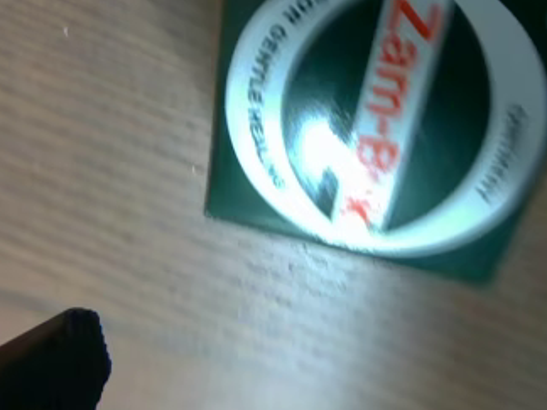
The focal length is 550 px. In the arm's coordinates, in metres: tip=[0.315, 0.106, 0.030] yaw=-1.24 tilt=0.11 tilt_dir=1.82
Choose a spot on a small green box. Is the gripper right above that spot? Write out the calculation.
Small green box: pixel (416, 32)
Where the gripper would land: (357, 270)
Gap right in the image ≈ 0.009 m
Gap up in the image ≈ 0.050 m
Image right, in the arm's axes = (cos(yaw), sin(yaw)) = (cos(-1.24), sin(-1.24)) = (0.325, -0.946)
Image up, in the arm's axes = (-sin(yaw), cos(yaw)) = (0.946, 0.325)
Move = gap right × image right + gap up × image up = 0.009 × (0.325, -0.946) + 0.050 × (0.946, 0.325) = (0.050, 0.008) m
Target = tip + move = (0.315, 0.106) + (0.050, 0.008) = (0.365, 0.114) m
Distance to move = √(0.050² + 0.008²) = 0.051 m
Lined up (within 0.02 m)? 0.051 ≥ 0.02, so no
